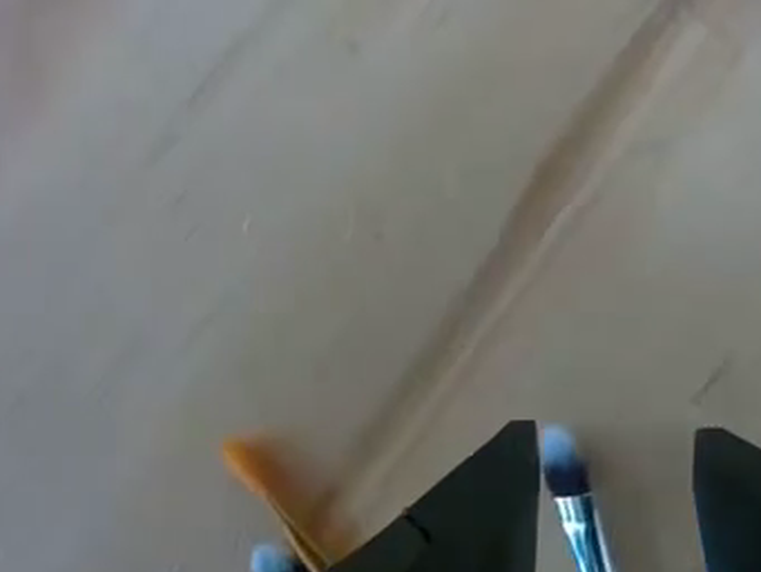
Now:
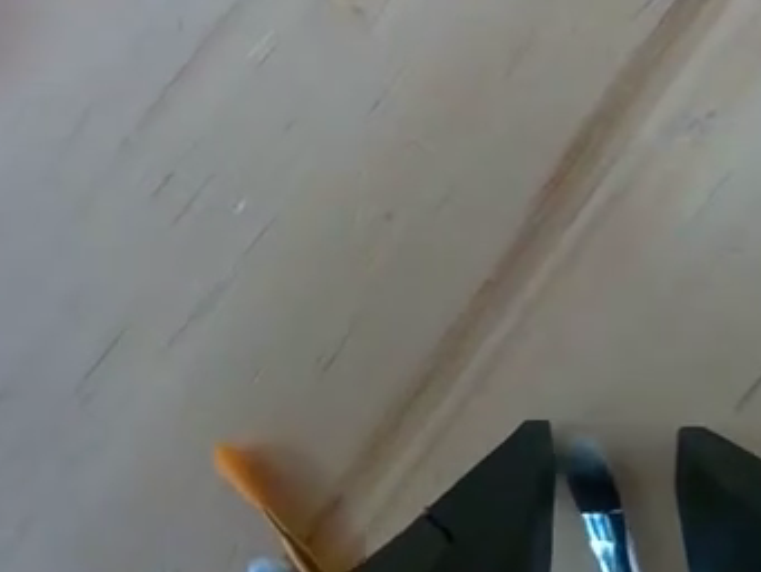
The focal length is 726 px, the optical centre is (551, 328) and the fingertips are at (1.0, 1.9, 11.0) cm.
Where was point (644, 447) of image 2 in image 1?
[613, 433]
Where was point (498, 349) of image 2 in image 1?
[481, 347]
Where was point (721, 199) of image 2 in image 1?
[683, 210]
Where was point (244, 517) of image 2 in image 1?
[248, 505]
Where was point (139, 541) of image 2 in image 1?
[152, 530]
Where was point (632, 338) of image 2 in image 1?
[603, 334]
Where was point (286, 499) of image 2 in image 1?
[288, 488]
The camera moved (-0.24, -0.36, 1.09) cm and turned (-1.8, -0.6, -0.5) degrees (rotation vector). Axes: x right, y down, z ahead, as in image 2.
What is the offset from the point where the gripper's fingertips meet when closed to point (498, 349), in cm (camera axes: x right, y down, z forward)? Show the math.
Match in image 1: (481, 347)
Lens distortion: small
Without the rotation = (481, 347) rotated by (1.8, 0.6, 0.5) degrees = (489, 324)
Parallax in y = 324 − 349 = -25 px
Pixels from centre = 324 − 328 = -4 px
Depth = (focal length × move down − pixels from centre × move ahead) ÷ parallax = (726 × (-0.36) − (-4) × 1.09) ÷ (-25) = (-261.36 − (-4.36)) ÷ (-25) = -257 ÷ (-25) = 10.3 cm
Right of the camera = (x − centre x) × depth ÷ focal length = (498 − 551) × 10.3 ÷ 726 = -0.8 cm
Down from the camera = (y − centre y) × depth ÷ focal length = (349 − 328) × 10.3 ÷ 726 = 0.3 cm
Offset = (right, down, depth) − fingertips = (-0.8, 0.3, 10.3) − (1.0, 1.9, 11.0) = (-1.8, -1.6, -0.7) cm
Between the fingers? maybe
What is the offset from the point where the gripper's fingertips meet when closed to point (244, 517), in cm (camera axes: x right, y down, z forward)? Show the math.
Match in image 1: (248, 505)
Lens distortion: small
Without the rotation = (248, 505) rotated by (1.8, 0.6, 0.5) degrees = (258, 478)
Parallax in y = 478 − 517 = -39 px
Pixels from centre = 478 − 328 = 150 px
Depth = (focal length × move down − pixels from centre × move ahead) ÷ parallax = (726 × (-0.36) − 150 × 1.09) ÷ (-39) = (-261.36 − 163.5) ÷ (-39) = -424.86 ÷ (-39) = 10.9 cm
Right of the camera = (x − centre x) × depth ÷ focal length = (244 − 551) × 10.9 ÷ 726 = -4.6 cm
Down from the camera = (y − centre y) × depth ÷ focal length = (517 − 328) × 10.9 ÷ 726 = 2.8 cm
Offset = (right, down, depth) − fingertips = (-4.6, 2.8, 10.9) − (1.0, 1.9, 11.0) = (-5.6, 0.9, -0.1) cm
Between the fingers? no
